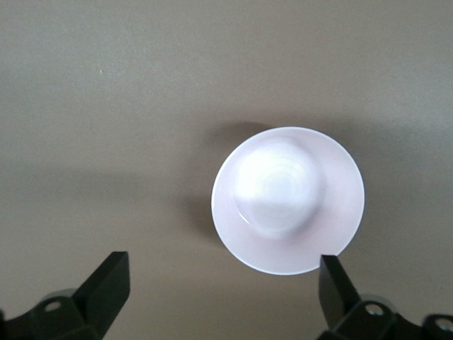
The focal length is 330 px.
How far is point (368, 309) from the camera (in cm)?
10.5
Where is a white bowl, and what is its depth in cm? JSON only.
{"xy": [288, 201], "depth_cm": 29.7}
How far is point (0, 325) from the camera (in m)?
0.10
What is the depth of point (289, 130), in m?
0.25
